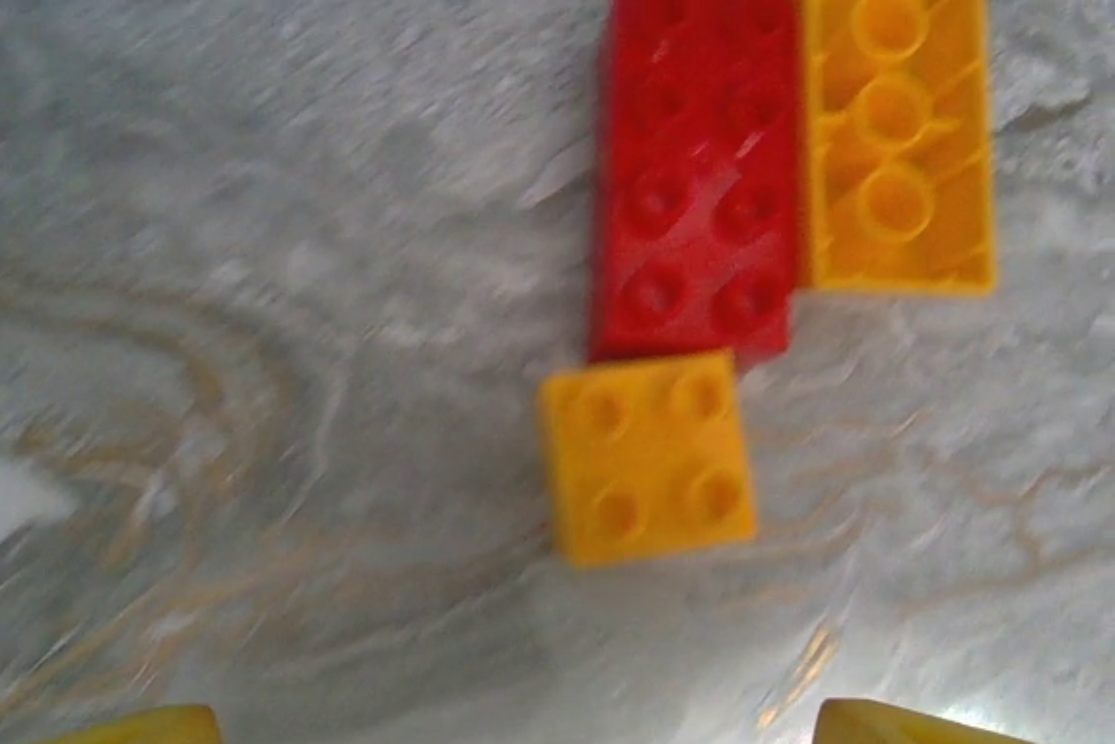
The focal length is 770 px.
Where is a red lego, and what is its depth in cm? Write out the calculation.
Location: (698, 166)
Opposite edges: (599, 174), (795, 181)
Apparent size = √((795 - 599)² + (181 - 174)²) = 196 px
Actual size ≈ 3.3 cm
Distance from the camera = focal length · actual size / apparent size = 770 · 3.3 / 196 = 13.0 cm
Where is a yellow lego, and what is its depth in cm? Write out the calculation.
Location: (651, 478)
Opposite edges: (551, 471), (743, 444)
Apparent size = √((743 - 551)² + (471 - 444)²) = 194 px
Actual size ≈ 3.2 cm
Distance from the camera = focal length · actual size / apparent size = 770 · 3.2 / 194 = 12.7 cm
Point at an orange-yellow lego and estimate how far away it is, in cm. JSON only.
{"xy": [896, 117], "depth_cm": 13.1}
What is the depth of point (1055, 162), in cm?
15.4
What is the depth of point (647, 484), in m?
0.123
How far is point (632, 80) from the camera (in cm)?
12.8
